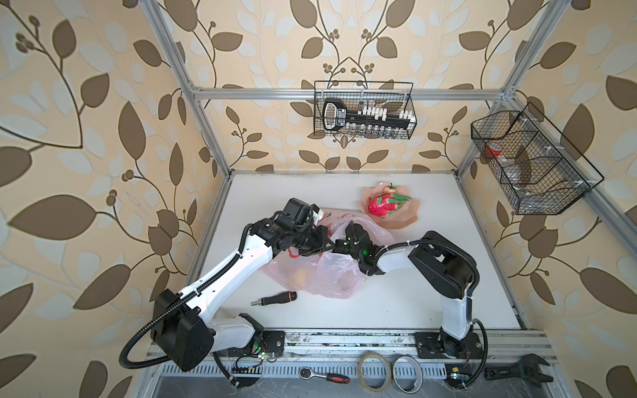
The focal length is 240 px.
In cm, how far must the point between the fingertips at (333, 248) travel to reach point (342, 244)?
5.8
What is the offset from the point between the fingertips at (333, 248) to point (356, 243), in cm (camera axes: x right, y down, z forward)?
6.6, -2.1, -3.6
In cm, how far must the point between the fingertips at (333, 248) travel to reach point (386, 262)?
16.4
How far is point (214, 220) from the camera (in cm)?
109.3
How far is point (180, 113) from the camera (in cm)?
90.6
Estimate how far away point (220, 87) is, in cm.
93.6
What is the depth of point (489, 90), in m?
0.927
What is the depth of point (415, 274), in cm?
54.9
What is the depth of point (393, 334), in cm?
78.6
